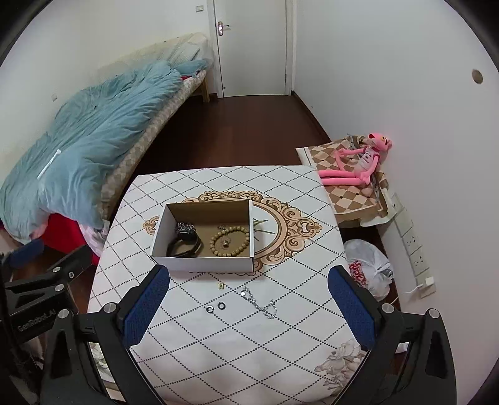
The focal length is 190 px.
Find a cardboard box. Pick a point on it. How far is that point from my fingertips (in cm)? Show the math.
Where the fingertips would meet: at (249, 264), depth: about 12.9 cm
Cardboard box: at (206, 215), depth: about 39.3 cm
Forward = object depth - fingertip depth = 39.3 - 12.9 = 26.4 cm
Right of the fingertips: about -8.6 cm
Down from the fingertips: about -2.9 cm
Total distance = sqrt(forward^2 + right^2 + down^2) = sqrt(26.4^2 + (-8.6)^2 + (-2.9)^2) = 27.9 cm
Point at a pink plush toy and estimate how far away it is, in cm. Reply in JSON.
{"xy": [376, 149], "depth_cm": 66.4}
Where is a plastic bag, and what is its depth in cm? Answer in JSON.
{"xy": [371, 270], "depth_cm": 57.1}
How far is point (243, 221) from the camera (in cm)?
40.7
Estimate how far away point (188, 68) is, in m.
1.358
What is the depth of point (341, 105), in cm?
99.0
